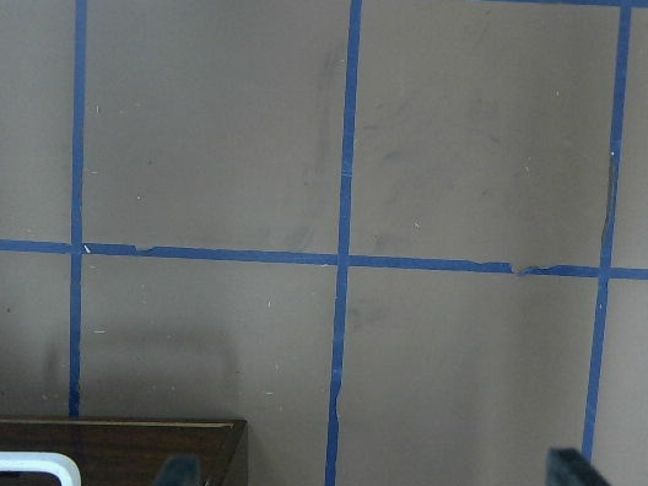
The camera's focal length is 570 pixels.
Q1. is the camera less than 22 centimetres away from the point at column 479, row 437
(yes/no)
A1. no

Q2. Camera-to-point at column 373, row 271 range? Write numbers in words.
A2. fifty-two centimetres

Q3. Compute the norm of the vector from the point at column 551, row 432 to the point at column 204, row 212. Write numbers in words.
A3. thirty-eight centimetres

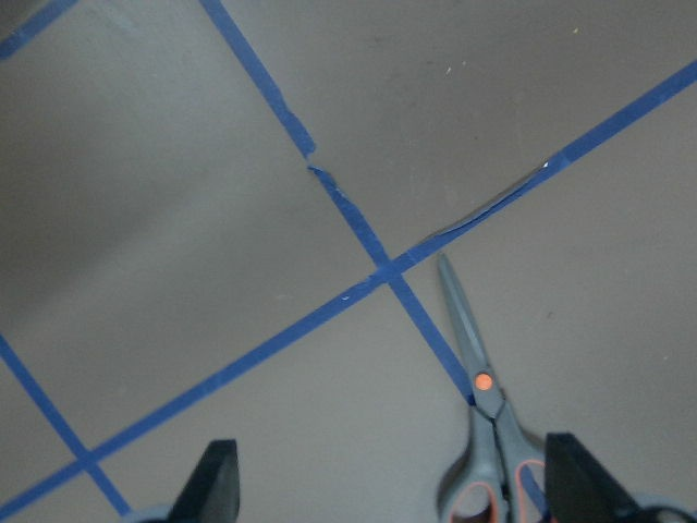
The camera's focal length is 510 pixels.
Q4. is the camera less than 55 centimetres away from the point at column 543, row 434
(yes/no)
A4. yes

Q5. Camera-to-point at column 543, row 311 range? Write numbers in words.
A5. thirty centimetres

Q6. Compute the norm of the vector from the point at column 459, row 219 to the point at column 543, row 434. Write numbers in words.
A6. fourteen centimetres

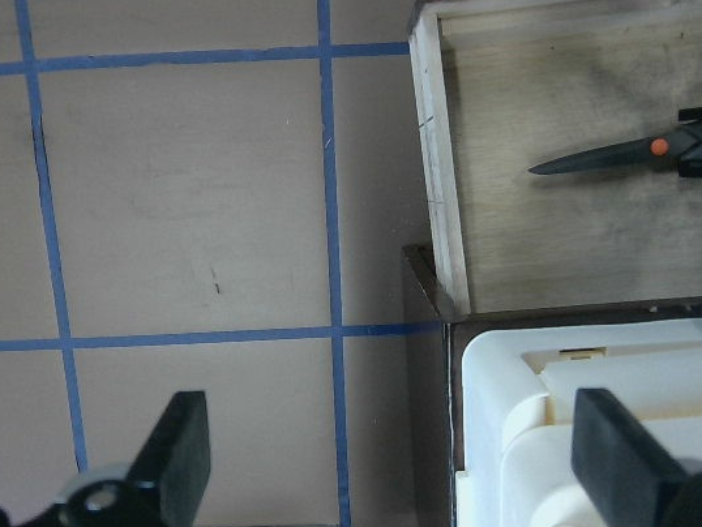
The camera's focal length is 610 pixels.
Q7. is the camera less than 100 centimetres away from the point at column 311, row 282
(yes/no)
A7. yes

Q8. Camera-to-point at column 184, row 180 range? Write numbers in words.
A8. fifty-one centimetres

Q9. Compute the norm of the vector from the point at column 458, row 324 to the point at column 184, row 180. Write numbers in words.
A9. twenty-nine centimetres

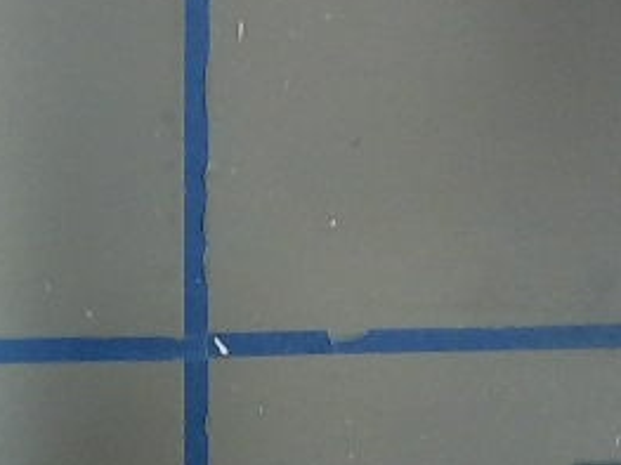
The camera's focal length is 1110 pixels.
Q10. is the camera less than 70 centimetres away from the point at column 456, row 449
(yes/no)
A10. yes

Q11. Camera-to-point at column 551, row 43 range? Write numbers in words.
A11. forty-seven centimetres

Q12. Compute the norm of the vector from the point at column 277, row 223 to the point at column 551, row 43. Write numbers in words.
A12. fourteen centimetres

